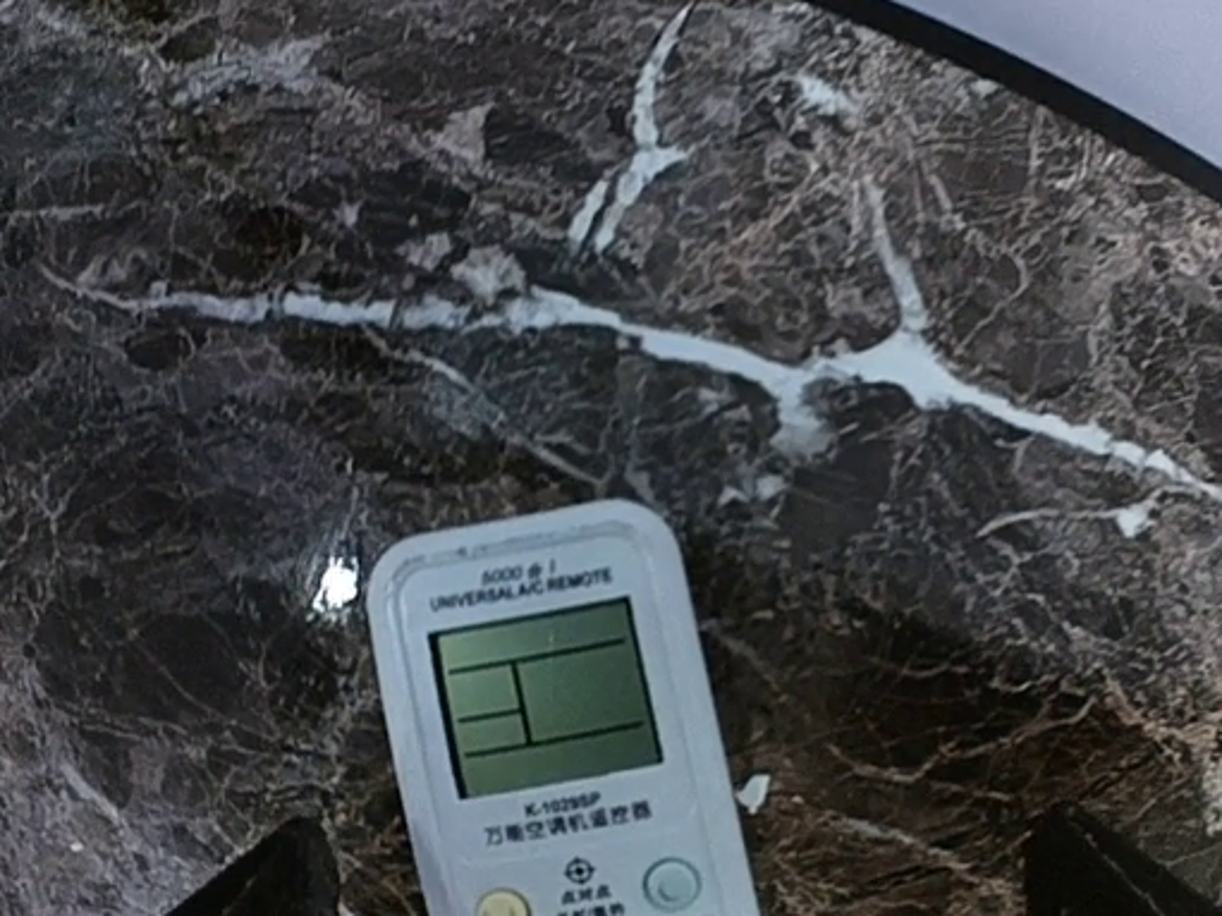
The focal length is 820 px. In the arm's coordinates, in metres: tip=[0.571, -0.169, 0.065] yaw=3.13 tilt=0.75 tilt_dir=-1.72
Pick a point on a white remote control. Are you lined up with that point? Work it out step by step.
White remote control: pixel (563, 754)
Where the gripper would land if it went straight down: (671, 846)
Gap right in the image ≈ -0.016 m
Gap up in the image ≈ 0.014 m
Image right, in the arm's axes = (cos(yaw), sin(yaw)) = (cos(3.13), sin(3.13)) = (-1.000, 0.012)
Image up, in the arm's axes = (-sin(yaw), cos(yaw)) = (-0.012, -1.000)
Move = gap right × image right + gap up × image up = -0.016 × (-1.000, 0.012) + 0.014 × (-0.012, -1.000) = (0.016, -0.014) m
New position = tip + move = (0.571, -0.169) + (0.016, -0.014) = (0.587, -0.183) m
Length of the move = √(0.016² + (-0.014)²) = 0.021 m
Lined up (within 0.02 m)? 0.021 ≥ 0.02, so no
